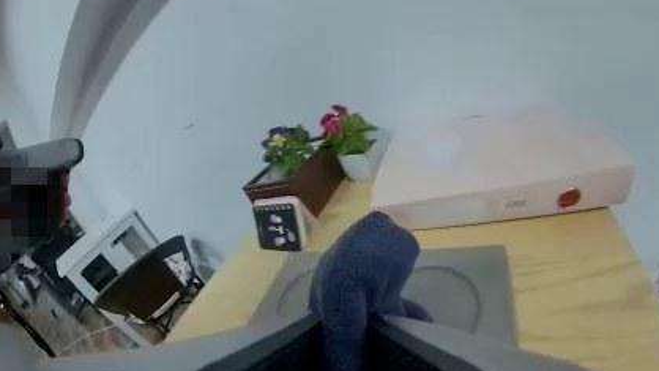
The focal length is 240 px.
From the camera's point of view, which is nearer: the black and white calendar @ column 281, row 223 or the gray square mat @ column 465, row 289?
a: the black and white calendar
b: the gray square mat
b: the gray square mat
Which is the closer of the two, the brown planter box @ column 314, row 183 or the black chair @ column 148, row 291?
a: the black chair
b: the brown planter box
b: the brown planter box
